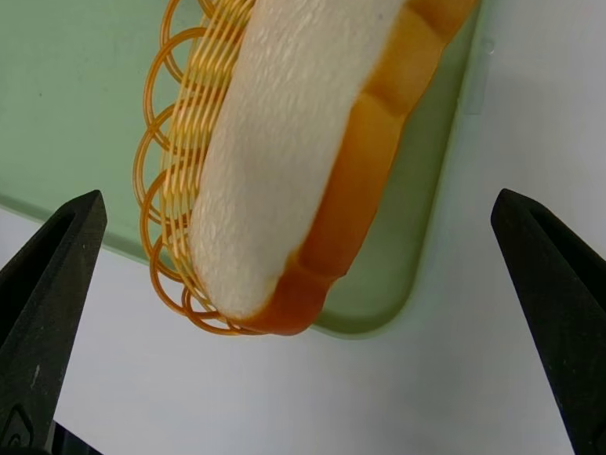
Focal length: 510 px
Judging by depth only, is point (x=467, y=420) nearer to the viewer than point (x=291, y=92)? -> no
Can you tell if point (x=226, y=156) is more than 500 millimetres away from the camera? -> no
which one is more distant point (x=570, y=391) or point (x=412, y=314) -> point (x=412, y=314)
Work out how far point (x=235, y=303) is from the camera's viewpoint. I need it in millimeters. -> 184 millimetres
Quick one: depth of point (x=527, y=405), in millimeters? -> 215 millimetres
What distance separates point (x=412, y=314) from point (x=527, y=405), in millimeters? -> 57 millimetres
